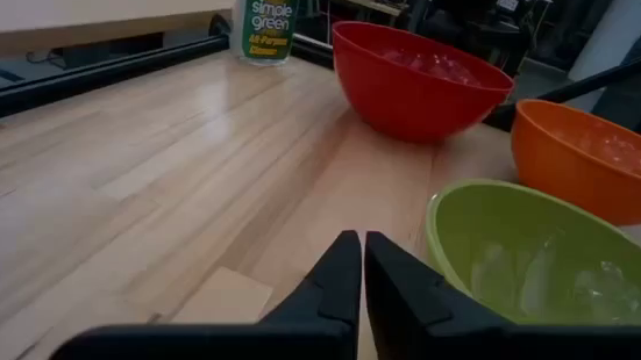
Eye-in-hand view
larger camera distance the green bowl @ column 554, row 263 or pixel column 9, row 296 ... green bowl @ column 554, row 263
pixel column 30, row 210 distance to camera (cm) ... 27
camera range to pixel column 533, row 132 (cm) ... 39
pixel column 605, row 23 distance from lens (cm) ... 397
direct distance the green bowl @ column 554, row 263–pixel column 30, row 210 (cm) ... 39
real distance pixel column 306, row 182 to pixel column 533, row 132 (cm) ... 25
